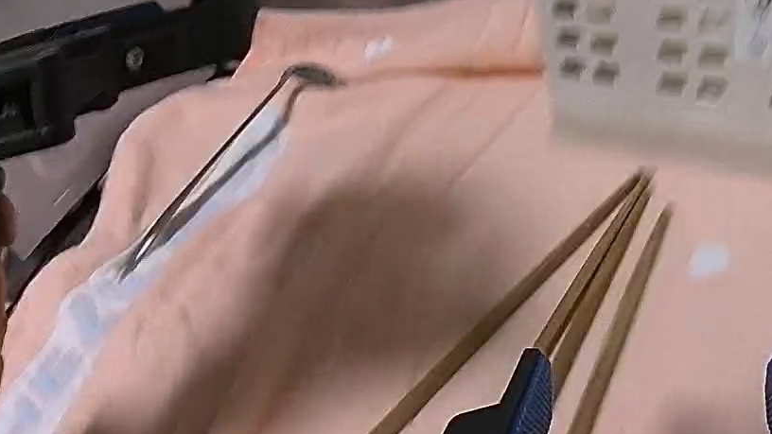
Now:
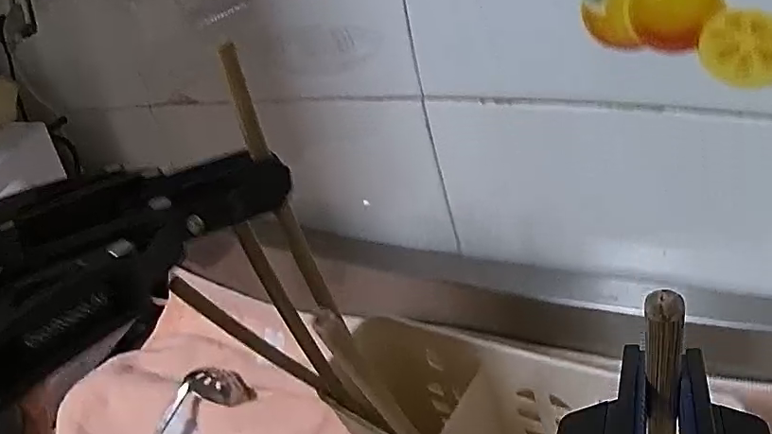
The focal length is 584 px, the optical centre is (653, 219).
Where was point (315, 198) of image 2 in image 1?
out of view
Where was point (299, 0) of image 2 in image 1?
out of view
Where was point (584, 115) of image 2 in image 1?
out of view
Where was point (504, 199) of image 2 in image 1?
out of view
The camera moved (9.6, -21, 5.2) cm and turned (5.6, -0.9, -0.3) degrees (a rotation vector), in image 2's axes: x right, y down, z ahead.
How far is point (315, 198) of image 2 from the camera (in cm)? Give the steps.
Same point in image 1: out of view, so can't triangulate
Depth by eye ≈ 36.9 cm
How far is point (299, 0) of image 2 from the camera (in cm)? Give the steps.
Same point in image 1: out of view, so can't triangulate
Depth by eye ≈ 27.7 cm
